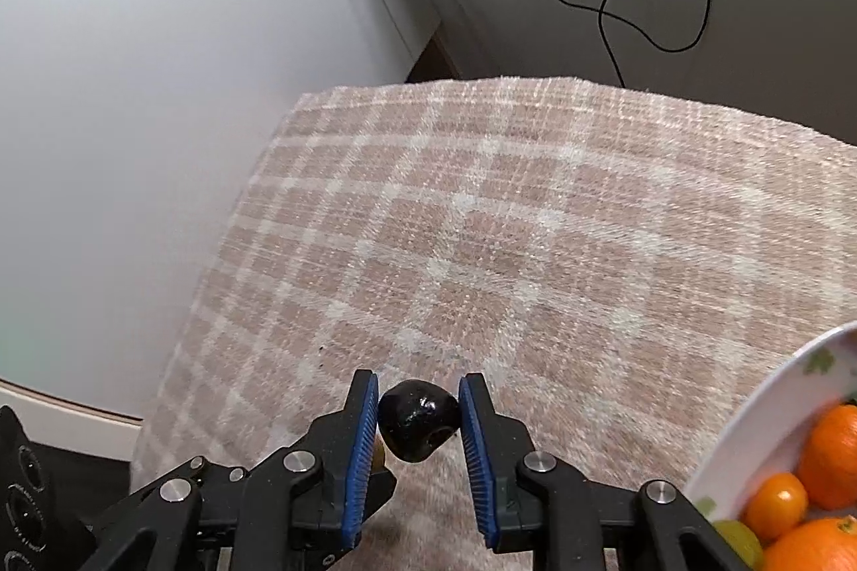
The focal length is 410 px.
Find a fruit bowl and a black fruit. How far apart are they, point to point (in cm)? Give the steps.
Fruit bowl: at (742, 432), depth ≈ 9.3 cm
Black fruit: at (416, 421), depth ≈ 11.9 cm
Difference across the image ≈ 10.5 cm
Depth difference = 11.9 − 9.3 = 2.6 cm
Total distance = √(difference across the image² + depth difference²) = √(10.5² + 2.6²) = 10.8 cm
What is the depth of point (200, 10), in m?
0.257
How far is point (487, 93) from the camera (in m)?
0.235
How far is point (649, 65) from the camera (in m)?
0.401
